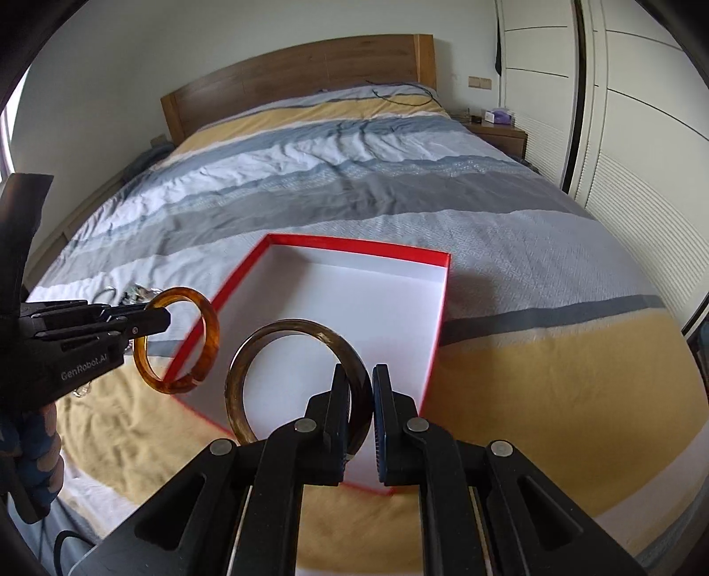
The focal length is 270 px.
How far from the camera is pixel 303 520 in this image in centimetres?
13.6

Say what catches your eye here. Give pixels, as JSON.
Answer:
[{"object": "darker olive-brown bangle", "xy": [297, 381]}]

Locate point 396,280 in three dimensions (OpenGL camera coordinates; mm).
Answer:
(35, 21, -270)

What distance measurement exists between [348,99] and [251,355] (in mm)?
1415

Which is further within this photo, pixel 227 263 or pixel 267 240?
pixel 227 263

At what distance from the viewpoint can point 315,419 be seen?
8.2cm

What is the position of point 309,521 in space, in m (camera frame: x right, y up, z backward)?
(-0.034, -0.145, -0.135)

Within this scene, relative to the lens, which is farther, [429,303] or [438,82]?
[438,82]

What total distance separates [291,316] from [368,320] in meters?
0.07

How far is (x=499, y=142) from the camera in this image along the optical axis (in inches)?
48.51

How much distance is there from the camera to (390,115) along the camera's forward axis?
98.5cm

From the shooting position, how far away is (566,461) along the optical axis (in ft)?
0.43

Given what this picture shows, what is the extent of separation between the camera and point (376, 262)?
0.27m

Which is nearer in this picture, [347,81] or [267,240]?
[267,240]

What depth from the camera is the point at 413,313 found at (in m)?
0.24

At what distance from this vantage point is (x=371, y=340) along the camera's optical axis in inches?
9.08

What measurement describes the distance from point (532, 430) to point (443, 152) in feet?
1.97

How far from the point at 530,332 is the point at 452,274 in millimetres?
99
